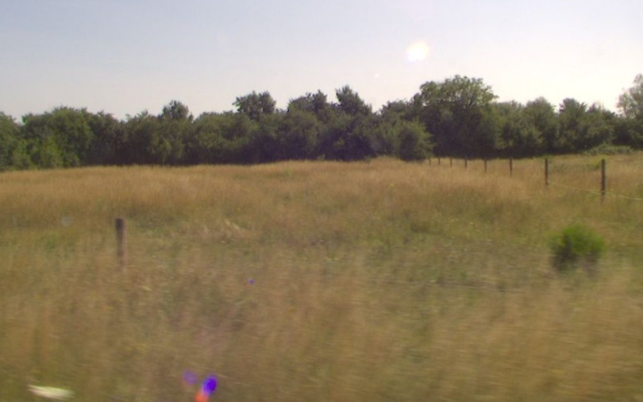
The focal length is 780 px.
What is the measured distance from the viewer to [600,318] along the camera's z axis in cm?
671

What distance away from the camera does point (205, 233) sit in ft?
74.2

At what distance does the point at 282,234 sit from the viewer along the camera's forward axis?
20606 mm

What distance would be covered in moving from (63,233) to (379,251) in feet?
30.4

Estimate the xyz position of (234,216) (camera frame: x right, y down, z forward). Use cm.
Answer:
(-283, 47, 2524)

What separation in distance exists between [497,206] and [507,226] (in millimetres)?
2850

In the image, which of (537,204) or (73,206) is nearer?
(537,204)

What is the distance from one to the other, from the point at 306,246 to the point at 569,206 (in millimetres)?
12372

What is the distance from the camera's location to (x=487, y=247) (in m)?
17.5

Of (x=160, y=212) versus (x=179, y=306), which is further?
(x=160, y=212)

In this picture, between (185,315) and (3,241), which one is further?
(3,241)

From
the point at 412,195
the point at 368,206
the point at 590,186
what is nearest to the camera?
the point at 368,206

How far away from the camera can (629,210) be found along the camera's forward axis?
23.0m

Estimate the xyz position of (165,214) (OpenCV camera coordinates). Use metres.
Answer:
(-5.24, 0.43, 26.04)

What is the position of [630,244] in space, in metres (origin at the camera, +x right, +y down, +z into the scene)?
(7.08, 0.94, 18.04)

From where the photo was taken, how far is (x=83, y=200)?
27.5 meters

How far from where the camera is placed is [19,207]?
28.3m

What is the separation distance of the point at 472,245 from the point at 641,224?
529 centimetres

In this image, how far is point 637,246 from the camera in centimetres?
1800

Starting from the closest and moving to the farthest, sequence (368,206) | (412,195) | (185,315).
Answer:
(185,315) → (368,206) → (412,195)

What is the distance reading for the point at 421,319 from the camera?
11304 mm

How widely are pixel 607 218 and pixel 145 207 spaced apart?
51.2 feet

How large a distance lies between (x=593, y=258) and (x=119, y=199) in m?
21.9
